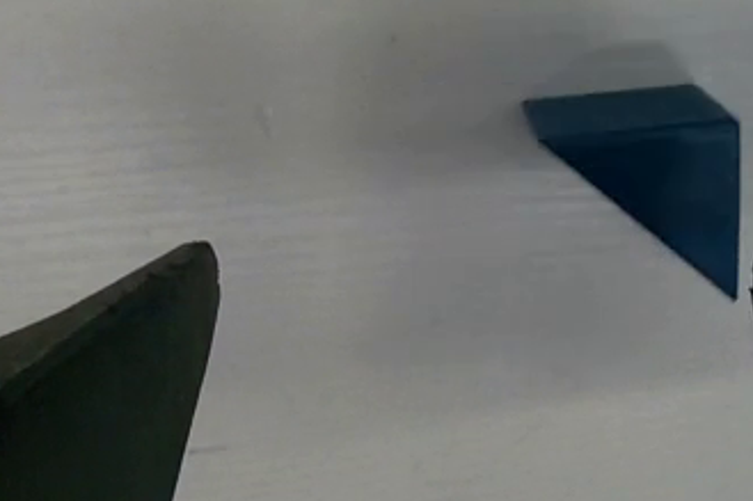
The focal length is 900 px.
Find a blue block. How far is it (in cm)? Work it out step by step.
Position in the image: (658, 149)
Endpoints: (622, 210), (713, 98)
Apparent size = sqrt((713 - 622)**2 + (210 - 98)**2) = 144 px
Real size ~ 3.1 cm
Distance from the camera = focal length * real size / apparent size = 900 * 3.1 / 144 = 19.4 cm
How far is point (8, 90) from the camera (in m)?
0.187
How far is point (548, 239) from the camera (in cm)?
21.0
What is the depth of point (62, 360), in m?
0.095
